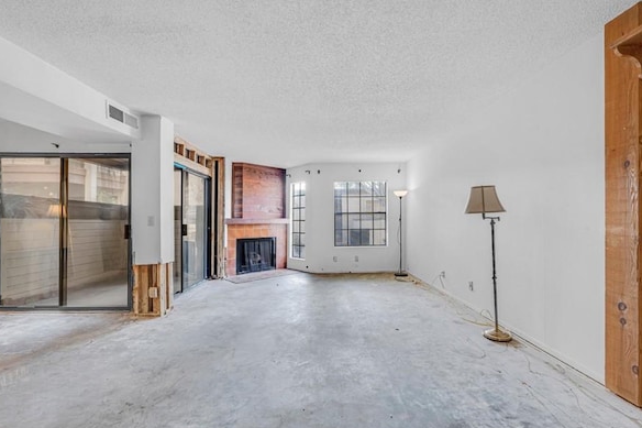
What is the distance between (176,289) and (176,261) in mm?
472

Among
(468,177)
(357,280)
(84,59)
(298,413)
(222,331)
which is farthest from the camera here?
(357,280)

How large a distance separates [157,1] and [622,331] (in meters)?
3.67

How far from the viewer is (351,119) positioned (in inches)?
152

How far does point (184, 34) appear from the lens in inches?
82.9

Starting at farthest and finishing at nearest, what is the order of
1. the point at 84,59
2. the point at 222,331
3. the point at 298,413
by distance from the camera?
the point at 222,331, the point at 84,59, the point at 298,413

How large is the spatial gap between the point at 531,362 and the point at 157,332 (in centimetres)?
369

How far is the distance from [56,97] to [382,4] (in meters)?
2.92

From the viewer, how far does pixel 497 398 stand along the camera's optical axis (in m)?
1.96

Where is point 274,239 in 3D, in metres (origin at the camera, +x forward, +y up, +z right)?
(7.04, -0.62, -1.15)

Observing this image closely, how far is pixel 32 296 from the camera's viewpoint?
3.94 m

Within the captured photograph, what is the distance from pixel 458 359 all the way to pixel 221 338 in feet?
7.66

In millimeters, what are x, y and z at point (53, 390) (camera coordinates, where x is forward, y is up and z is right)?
(2104, -1291, -1963)

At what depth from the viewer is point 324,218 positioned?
6.70m

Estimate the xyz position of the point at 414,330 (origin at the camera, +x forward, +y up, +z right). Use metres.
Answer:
(3.19, -1.31, 1.05)

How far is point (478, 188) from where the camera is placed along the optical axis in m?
2.98

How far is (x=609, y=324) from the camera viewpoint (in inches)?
78.0

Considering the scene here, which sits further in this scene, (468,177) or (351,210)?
(351,210)

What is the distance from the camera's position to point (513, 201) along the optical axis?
119 inches

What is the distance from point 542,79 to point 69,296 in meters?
6.14

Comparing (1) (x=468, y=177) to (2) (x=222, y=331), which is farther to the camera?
(1) (x=468, y=177)

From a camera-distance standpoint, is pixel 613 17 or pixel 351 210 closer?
pixel 613 17

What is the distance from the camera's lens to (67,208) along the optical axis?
3952mm
